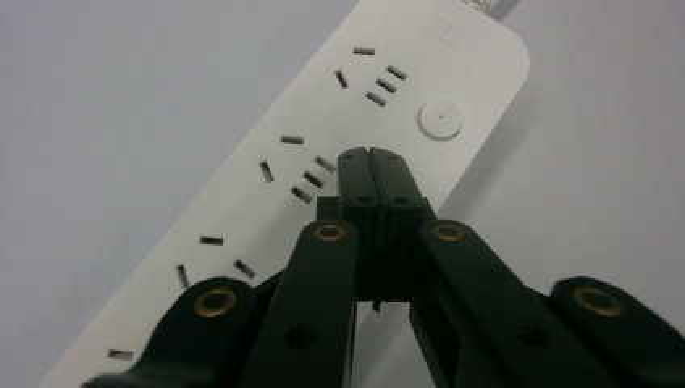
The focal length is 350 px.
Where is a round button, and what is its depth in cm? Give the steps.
Pixel: (441, 118)
Endpoints: (419, 119), (462, 119)
Size in the image = 462 - 419 = 43 px
Physical size: about 1.5 cm
Distance from the camera = focal length * physical size / size in the image = 350 * 1.5 / 43 = 12.2 cm
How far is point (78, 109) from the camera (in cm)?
15.9
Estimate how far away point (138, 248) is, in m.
0.141
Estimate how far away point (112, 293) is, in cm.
13.7
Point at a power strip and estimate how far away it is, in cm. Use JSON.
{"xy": [406, 88], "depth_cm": 12.2}
